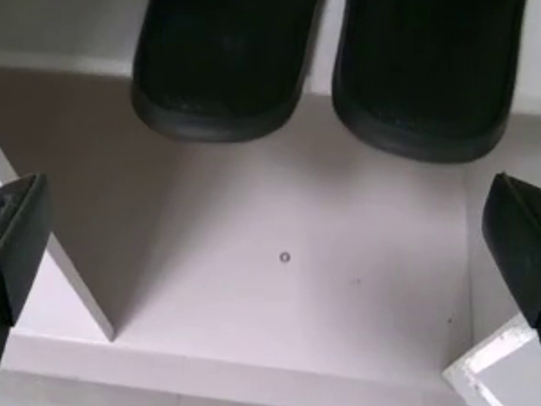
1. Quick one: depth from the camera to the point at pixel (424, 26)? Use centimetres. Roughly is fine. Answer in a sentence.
The point at pixel (424, 26) is at a depth of 23 centimetres.
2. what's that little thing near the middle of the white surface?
It's a small round grey spot that looks like a screw head or a hole.
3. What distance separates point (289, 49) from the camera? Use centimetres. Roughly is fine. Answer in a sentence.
The depth at point (289, 49) is 24 centimetres.
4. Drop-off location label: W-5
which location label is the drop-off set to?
W-5
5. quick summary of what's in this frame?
A wrist or gripper camera looks into a white, mostly empty compartment, with two black rounded pads at the top and dark gripper tips at the left and right edges.
